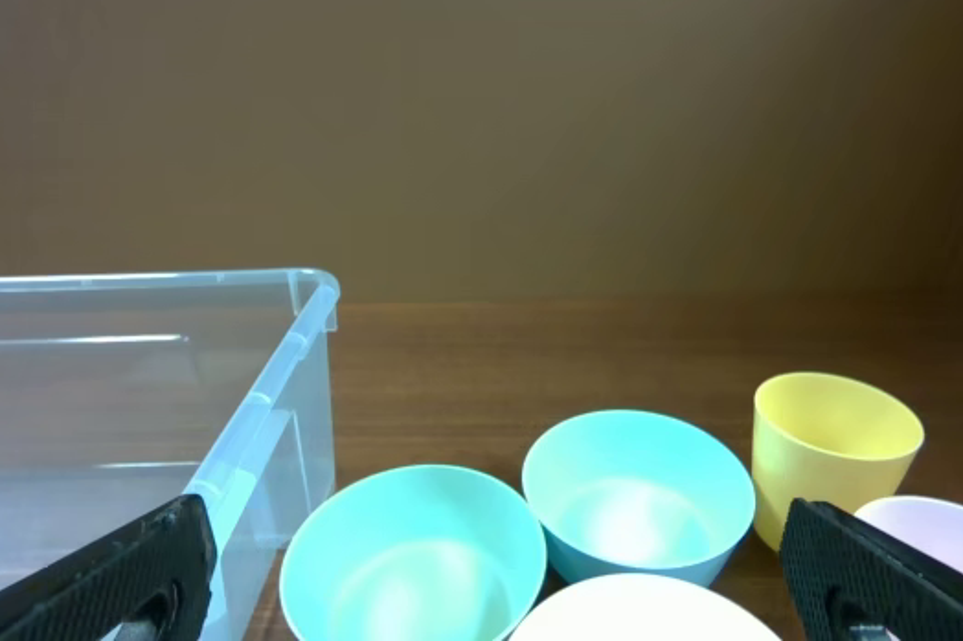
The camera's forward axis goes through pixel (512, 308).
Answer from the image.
Measured from the gripper fingertips, where does the yellow cup sit? Use cm and the camera axes x right, y down, z forward, and give x, y, z.
=> (18.6, 3.6, 24.3)
